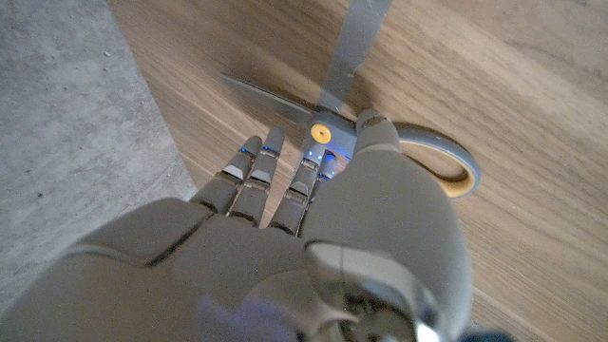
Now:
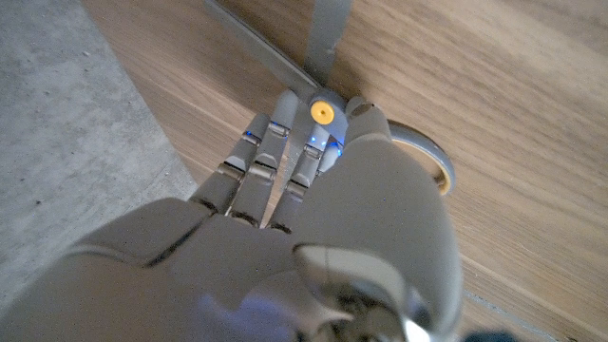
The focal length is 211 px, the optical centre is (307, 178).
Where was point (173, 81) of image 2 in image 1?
[189, 86]
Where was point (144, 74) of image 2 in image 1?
[160, 77]
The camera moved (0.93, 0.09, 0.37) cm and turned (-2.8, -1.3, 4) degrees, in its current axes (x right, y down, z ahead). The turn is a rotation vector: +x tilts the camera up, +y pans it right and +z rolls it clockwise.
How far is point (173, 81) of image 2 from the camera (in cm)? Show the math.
In image 1: (189, 86)
Lens distortion: small, but non-square pixels can throw off triangulation
Depth ≈ 17.9 cm
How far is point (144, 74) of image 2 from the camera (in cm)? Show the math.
In image 1: (160, 77)
Lens distortion: small, but non-square pixels can throw off triangulation
Depth ≈ 19.0 cm
